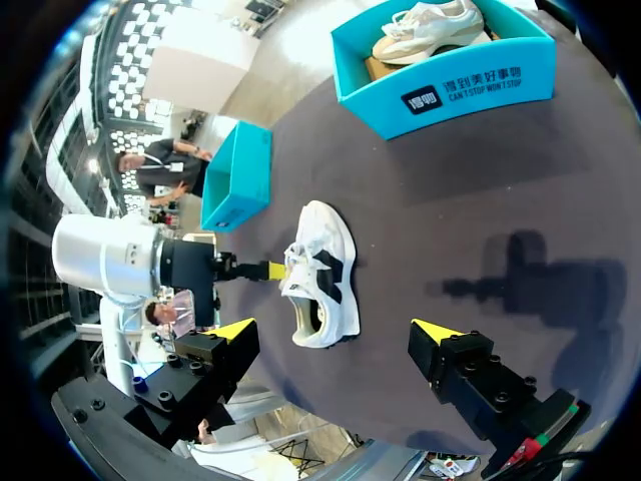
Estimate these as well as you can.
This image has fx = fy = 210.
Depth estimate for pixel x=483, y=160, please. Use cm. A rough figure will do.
about 25cm
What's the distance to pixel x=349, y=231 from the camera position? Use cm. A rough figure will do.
about 42cm
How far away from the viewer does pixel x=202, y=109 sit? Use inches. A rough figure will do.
about 180in
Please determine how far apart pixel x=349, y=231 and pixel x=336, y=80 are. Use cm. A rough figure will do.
about 29cm
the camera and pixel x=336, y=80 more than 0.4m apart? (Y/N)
N
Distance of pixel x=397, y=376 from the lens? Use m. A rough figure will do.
about 0.33m
